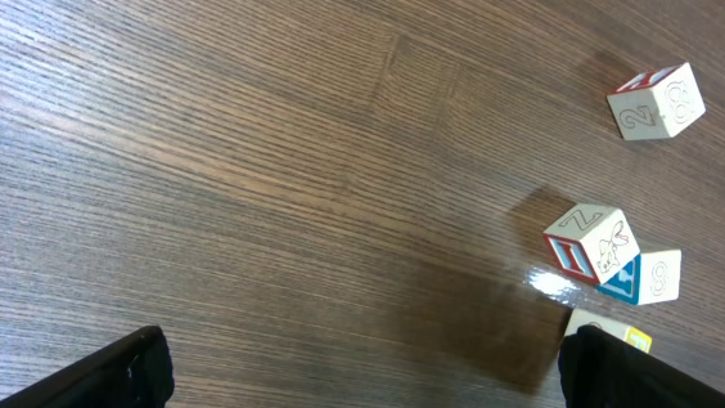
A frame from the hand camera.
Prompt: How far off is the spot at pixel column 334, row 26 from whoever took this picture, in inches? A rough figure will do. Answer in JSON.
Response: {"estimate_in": 8}

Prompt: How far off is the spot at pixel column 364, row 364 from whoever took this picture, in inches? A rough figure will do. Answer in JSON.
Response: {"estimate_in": 8}

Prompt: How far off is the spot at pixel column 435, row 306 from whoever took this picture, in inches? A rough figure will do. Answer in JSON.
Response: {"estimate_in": 9}

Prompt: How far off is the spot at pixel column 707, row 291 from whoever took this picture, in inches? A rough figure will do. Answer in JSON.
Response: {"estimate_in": 11}

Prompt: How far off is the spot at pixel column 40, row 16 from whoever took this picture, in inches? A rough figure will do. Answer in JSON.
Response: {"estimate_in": 6}

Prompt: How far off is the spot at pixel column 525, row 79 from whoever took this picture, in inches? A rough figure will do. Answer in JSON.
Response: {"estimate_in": 9}

